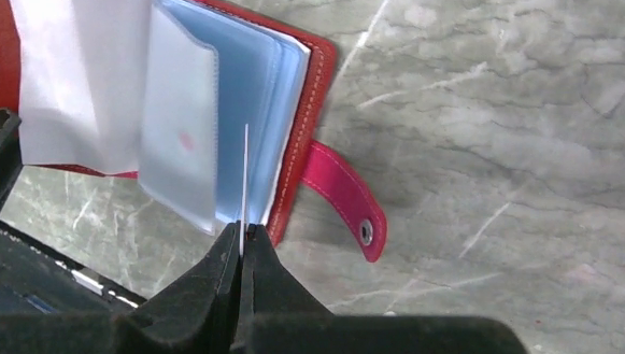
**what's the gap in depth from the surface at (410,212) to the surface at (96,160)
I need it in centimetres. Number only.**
3.0

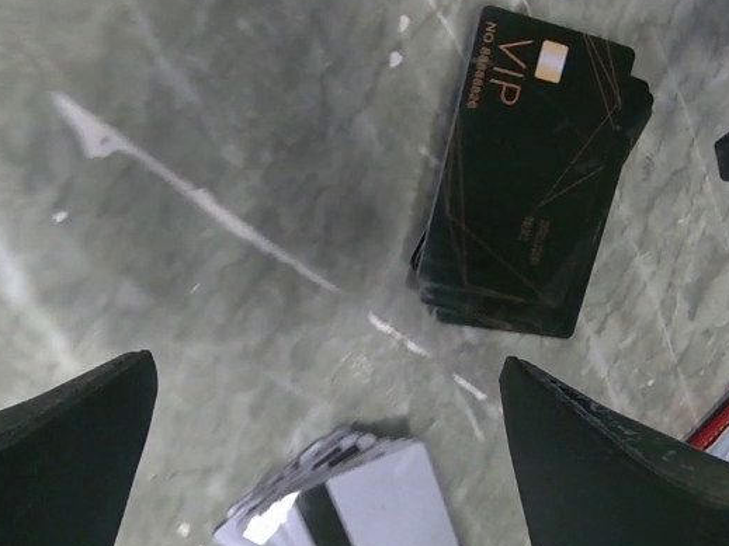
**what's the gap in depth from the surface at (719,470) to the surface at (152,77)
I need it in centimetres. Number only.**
9.2

